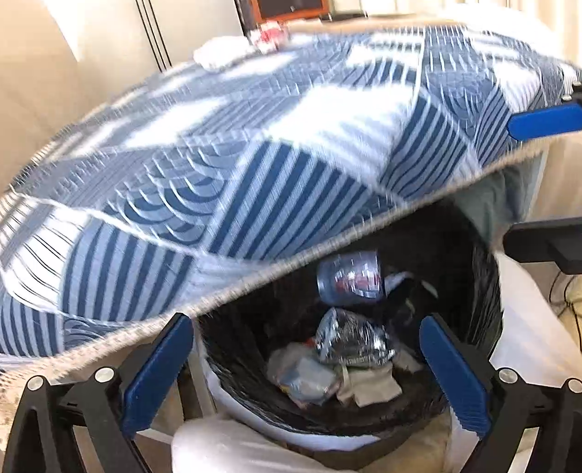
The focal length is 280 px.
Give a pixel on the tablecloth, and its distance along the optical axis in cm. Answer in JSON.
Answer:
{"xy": [260, 158], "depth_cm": 13.7}

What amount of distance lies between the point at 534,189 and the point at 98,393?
70.2 centimetres

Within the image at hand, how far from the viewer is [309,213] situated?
158mm

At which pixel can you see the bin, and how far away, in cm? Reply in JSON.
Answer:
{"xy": [486, 278], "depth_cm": 17.6}

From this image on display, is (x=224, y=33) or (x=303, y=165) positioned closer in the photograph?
(x=303, y=165)

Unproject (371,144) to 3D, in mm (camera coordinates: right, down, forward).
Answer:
(45, -52, 150)

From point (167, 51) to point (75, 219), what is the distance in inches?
62.67

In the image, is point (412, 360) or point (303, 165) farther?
point (412, 360)

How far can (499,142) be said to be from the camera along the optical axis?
0.200 m

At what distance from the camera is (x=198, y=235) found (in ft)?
0.453

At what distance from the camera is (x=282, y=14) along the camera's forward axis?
1.148m

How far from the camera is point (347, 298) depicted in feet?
1.042

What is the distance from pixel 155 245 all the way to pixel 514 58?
431 mm

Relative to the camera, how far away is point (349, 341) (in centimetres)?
25.4

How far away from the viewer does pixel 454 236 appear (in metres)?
0.229

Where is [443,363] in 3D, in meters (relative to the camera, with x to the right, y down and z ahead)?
(0.054, 0.046, 0.084)

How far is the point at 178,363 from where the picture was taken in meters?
0.093

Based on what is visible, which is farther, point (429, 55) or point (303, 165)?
point (429, 55)

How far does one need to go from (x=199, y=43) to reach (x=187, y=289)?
1.657m
